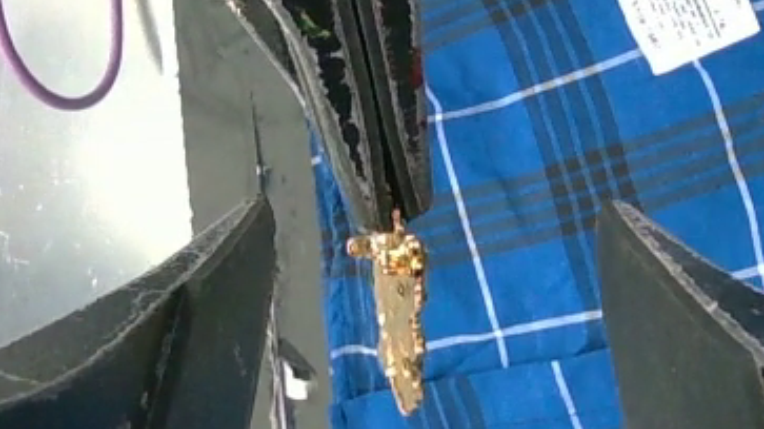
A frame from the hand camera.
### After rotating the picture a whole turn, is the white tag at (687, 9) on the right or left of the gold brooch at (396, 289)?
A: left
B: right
B

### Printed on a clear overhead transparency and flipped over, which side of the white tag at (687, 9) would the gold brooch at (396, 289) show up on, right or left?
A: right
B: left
A

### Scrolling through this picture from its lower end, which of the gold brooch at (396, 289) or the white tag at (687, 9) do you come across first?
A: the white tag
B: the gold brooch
B

